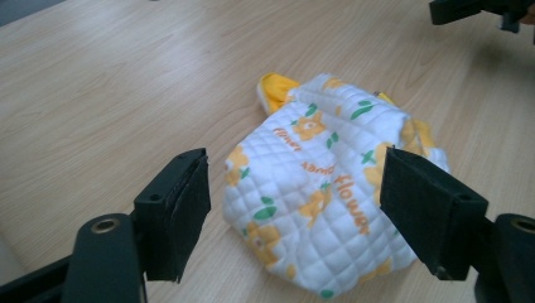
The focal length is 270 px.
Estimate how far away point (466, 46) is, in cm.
33.6
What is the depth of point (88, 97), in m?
0.279
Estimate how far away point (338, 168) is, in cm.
14.5
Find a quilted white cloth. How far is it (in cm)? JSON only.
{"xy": [322, 236], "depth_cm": 13.5}
